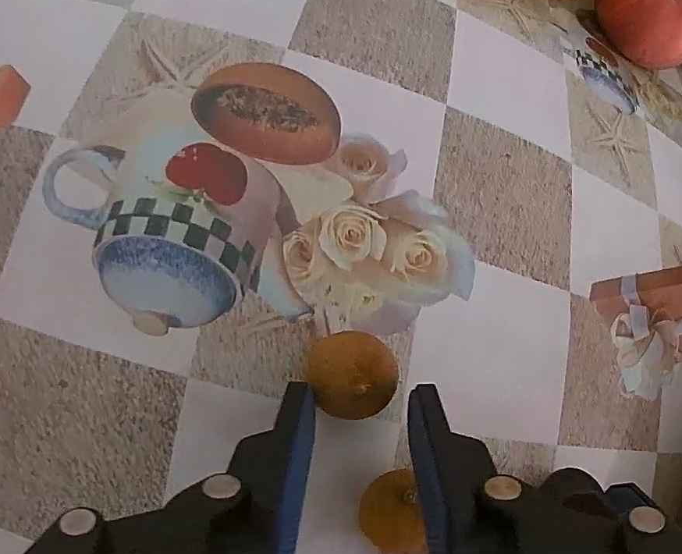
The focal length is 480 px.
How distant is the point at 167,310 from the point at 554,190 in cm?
16.0

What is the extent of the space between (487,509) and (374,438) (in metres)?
0.070

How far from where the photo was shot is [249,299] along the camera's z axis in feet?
0.466

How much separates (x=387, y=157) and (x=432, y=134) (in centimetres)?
2.3

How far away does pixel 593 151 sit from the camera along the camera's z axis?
0.205m

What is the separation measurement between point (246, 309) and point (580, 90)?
0.201m

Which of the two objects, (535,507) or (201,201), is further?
(201,201)

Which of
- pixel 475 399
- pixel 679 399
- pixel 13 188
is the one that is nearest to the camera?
pixel 13 188

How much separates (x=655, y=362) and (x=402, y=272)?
0.135 metres

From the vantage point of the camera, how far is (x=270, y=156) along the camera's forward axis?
15.6 cm

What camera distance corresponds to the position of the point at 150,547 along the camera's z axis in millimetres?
64

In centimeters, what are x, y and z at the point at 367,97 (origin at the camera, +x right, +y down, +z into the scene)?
(1.0, -6.8, 17.2)

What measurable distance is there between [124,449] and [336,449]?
6.2 centimetres

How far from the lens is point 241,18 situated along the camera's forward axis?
6.50 inches

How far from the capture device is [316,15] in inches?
6.91

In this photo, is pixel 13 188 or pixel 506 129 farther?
pixel 506 129

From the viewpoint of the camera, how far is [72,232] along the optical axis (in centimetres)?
13.0

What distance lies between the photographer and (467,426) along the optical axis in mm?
152

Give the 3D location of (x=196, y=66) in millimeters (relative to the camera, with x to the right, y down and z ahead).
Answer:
(-52, -75, 155)

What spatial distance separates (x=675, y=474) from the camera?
17.6 cm

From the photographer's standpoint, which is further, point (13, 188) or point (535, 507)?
point (13, 188)

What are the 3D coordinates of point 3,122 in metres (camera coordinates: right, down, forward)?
(-0.117, -0.053, 0.129)

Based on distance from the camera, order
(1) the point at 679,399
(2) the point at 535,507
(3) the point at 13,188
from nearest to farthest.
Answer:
1. (2) the point at 535,507
2. (3) the point at 13,188
3. (1) the point at 679,399
